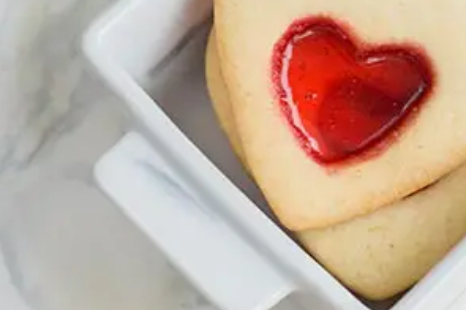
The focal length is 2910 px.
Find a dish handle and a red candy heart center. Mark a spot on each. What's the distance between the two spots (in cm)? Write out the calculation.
Dish handle: pixel (190, 231), depth ≈ 58.2 cm
Red candy heart center: pixel (346, 89), depth ≈ 59.4 cm
Offset in the image plane ≈ 4.2 cm
Depth offset = 59.4 − 58.2 = 1.2 cm
Total distance = √(offset in the image plane² + depth offset²) = √(4.2² + 1.2²) = 4.4 cm
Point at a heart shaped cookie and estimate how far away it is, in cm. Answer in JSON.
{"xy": [364, 48], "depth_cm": 59.1}
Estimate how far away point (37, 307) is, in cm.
63.6
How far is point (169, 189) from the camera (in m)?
0.584
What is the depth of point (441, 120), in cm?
58.5
